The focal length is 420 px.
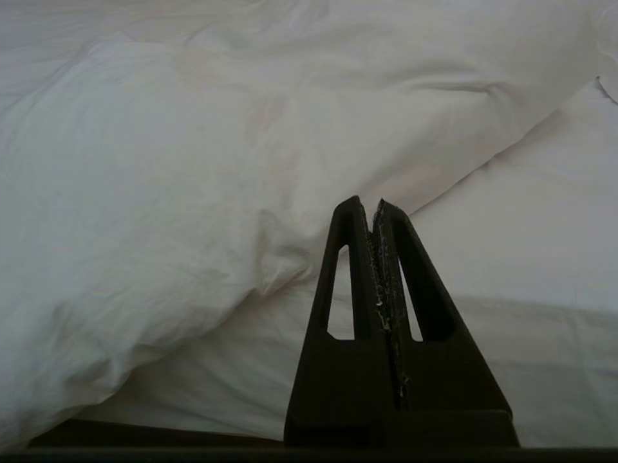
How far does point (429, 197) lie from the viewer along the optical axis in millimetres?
358

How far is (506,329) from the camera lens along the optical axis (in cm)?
32.4

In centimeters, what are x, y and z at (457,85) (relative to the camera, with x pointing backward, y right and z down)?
(-35.7, 13.2, -12.9)

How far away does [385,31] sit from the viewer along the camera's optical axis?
382mm

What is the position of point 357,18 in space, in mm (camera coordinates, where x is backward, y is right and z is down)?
(-405, 48, -210)

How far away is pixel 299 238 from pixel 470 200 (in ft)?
0.579

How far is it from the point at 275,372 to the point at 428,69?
0.310 metres

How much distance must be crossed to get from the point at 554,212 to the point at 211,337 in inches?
13.11

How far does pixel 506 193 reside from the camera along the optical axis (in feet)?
1.256

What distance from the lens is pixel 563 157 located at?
16.79 inches

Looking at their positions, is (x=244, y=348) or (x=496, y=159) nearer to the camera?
(x=244, y=348)

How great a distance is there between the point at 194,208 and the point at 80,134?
11.1cm

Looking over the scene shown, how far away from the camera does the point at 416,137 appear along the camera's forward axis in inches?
13.04

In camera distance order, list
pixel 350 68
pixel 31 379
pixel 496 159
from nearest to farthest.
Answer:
pixel 31 379, pixel 350 68, pixel 496 159

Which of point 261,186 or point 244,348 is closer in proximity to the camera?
point 261,186

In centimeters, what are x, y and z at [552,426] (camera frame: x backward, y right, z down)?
(-36.1, 22.4, 18.0)

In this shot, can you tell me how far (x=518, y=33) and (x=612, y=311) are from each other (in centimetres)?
25.8

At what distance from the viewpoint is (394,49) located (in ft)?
1.223

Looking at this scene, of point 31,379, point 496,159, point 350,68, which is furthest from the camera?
point 496,159

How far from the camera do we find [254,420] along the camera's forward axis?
43.6cm

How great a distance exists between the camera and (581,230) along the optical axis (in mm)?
348

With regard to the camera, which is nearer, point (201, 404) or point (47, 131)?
point (47, 131)

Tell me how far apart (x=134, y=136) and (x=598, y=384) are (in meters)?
0.428
